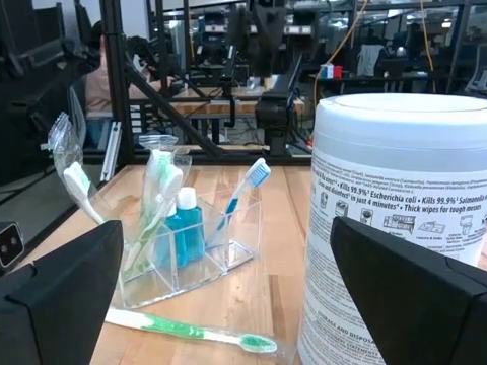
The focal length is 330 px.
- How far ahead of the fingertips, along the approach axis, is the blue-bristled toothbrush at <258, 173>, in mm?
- I'd say 196 millimetres.
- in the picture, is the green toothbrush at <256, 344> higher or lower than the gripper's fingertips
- In the picture, the green toothbrush at <256, 344> appears lower than the gripper's fingertips.
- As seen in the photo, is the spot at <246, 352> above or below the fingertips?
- In the photo, the spot at <246, 352> is below the fingertips.
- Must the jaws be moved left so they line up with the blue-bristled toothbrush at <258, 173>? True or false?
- false
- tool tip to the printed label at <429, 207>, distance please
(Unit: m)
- Close to 0.126 metres.
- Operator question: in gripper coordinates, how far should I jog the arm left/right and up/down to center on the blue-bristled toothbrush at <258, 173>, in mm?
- Shift 40 millimetres to the right and 47 millimetres down.
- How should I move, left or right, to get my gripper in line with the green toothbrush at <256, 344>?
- Right, I think.
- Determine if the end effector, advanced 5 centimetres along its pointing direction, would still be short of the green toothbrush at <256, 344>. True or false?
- true
